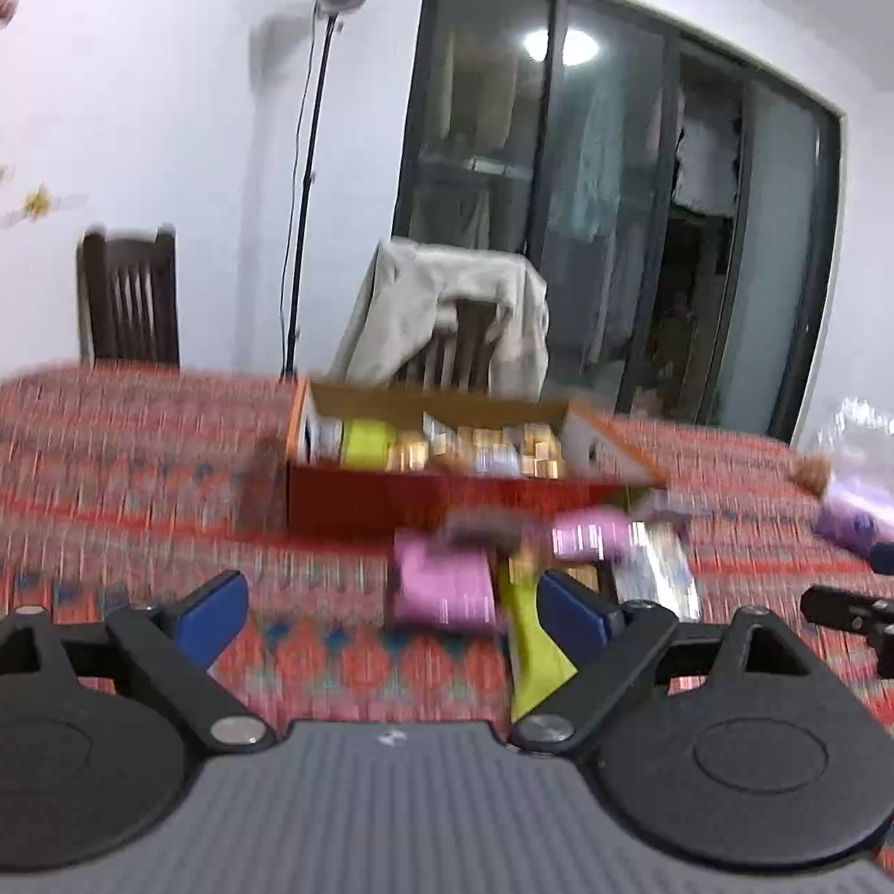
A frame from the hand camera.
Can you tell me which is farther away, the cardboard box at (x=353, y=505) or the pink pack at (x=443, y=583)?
The cardboard box
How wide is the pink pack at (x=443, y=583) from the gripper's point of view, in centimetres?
Around 6.1 centimetres
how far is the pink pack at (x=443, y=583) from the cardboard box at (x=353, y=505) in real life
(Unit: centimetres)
Around 9.2 centimetres
